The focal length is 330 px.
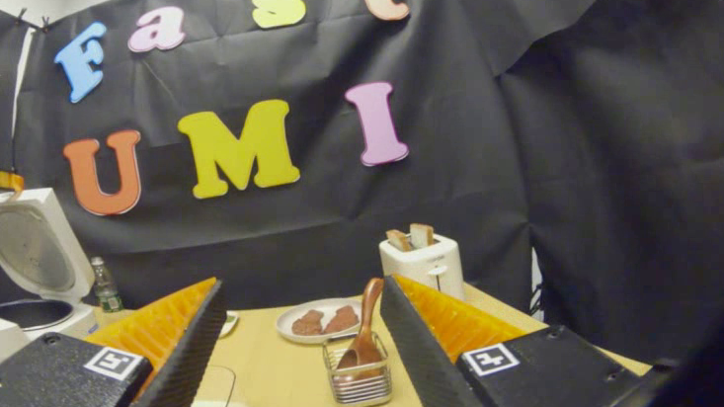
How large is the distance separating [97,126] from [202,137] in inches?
15.58

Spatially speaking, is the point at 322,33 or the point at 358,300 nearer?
the point at 358,300

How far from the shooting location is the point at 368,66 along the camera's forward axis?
101.8 centimetres

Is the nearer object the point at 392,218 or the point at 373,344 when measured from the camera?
the point at 373,344

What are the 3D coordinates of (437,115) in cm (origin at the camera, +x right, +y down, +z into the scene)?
(26.9, -33.2, 104.2)

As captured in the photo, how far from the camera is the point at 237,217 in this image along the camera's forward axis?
946mm

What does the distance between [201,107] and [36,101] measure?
69.9 cm

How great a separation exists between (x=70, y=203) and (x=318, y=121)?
3.013ft

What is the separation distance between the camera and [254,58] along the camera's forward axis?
3.021 feet

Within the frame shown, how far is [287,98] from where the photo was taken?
3.156 feet

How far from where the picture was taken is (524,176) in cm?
101.7

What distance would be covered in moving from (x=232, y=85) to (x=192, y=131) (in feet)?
0.732

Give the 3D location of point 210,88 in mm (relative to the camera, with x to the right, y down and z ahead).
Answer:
(-487, -423, 891)

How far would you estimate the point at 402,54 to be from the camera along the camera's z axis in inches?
39.89

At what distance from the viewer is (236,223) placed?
945mm

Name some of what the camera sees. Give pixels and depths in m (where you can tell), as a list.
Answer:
- wooden spoon (363, 334): 0.413 m
- wire chopstick holder (360, 383)
- toaster (423, 260): 0.583 m
- open rice cooker (35, 245): 0.363 m
- plate (285, 331): 0.619 m

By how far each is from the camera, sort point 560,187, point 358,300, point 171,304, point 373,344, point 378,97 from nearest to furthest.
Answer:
1. point 171,304
2. point 373,344
3. point 358,300
4. point 560,187
5. point 378,97

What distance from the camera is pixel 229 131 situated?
0.923 meters
